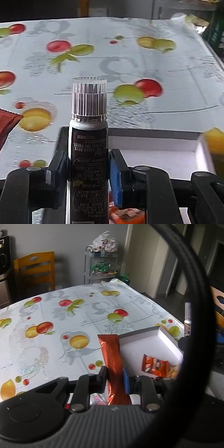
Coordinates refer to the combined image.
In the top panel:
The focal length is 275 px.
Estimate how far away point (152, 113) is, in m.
0.44
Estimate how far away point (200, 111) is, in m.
0.43
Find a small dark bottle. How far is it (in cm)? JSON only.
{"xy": [88, 150], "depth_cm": 12.7}
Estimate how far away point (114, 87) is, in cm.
49.6
